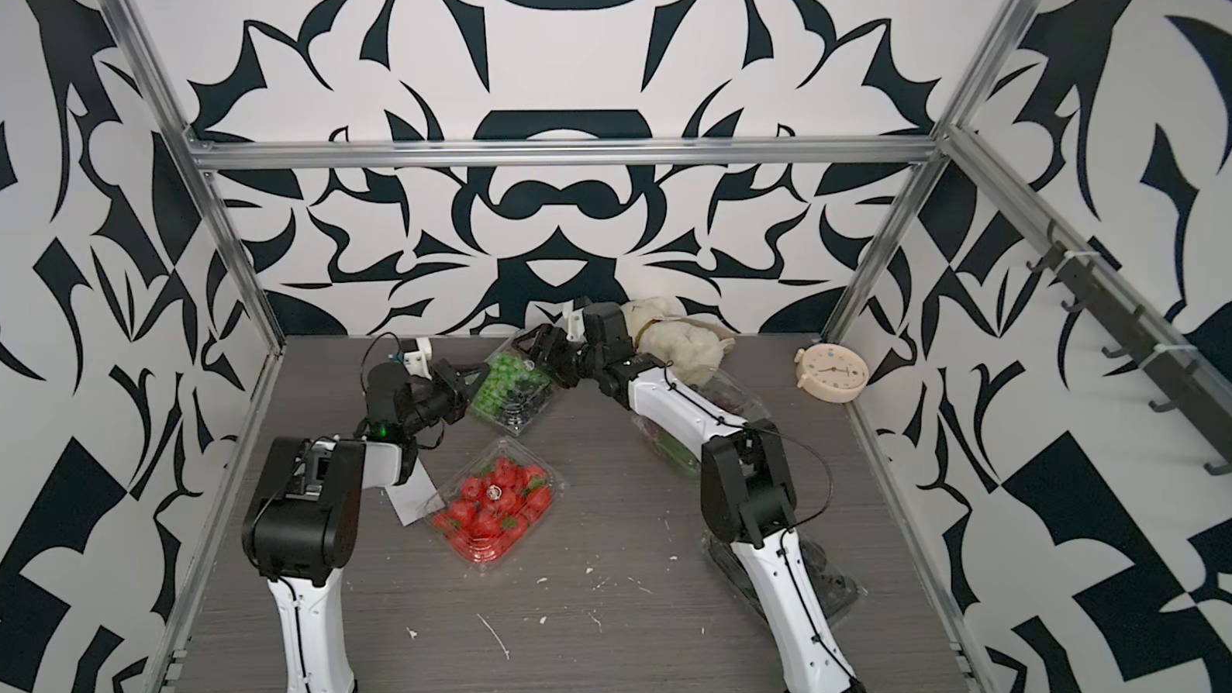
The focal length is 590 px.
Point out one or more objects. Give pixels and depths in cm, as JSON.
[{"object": "strawberry clamshell box", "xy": [509, 494], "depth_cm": 91.4}]
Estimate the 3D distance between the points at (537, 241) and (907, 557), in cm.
82.9
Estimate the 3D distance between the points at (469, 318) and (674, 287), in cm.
42.7
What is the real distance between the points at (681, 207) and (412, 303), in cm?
55.5
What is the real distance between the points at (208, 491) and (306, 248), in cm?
47.2
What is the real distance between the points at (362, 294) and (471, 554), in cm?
59.9
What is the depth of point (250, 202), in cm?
102.1
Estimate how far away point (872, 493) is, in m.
1.01
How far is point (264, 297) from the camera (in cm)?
117.6
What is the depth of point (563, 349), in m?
0.95
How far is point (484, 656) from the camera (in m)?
0.84
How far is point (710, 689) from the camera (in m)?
0.81
